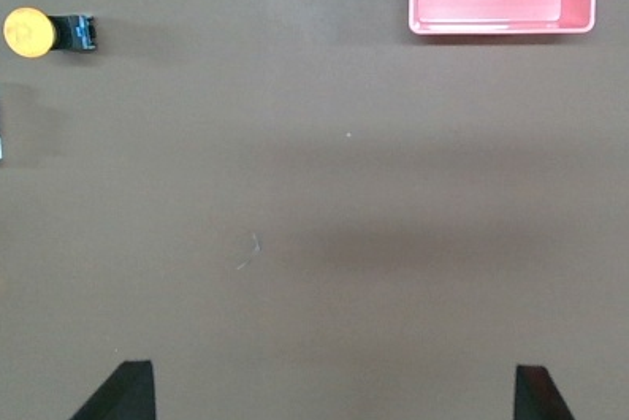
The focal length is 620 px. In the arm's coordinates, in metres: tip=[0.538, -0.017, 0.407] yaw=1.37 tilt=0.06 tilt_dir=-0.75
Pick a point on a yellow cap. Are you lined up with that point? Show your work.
Yellow cap: pixel (30, 35)
Going straight down, the gripper lands at: (379, 147)
Gap right in the image ≈ -0.270 m
Gap up in the image ≈ 0.103 m
Image right, in the arm's axes = (cos(yaw), sin(yaw)) = (cos(1.37), sin(1.37)) = (0.199, 0.980)
Image up, in the arm's axes = (-sin(yaw), cos(yaw)) = (-0.980, 0.199)
Move = gap right × image right + gap up × image up = -0.270 × (0.199, 0.980) + 0.103 × (-0.980, 0.199) = (-0.155, -0.244) m
Target = tip + move = (0.538, -0.017) + (-0.155, -0.244) = (0.383, -0.261) m
Length of the move = √((-0.155)² + (-0.244)²) = 0.289 m
Lined up (within 0.02 m)? 0.289 ≥ 0.02, so no
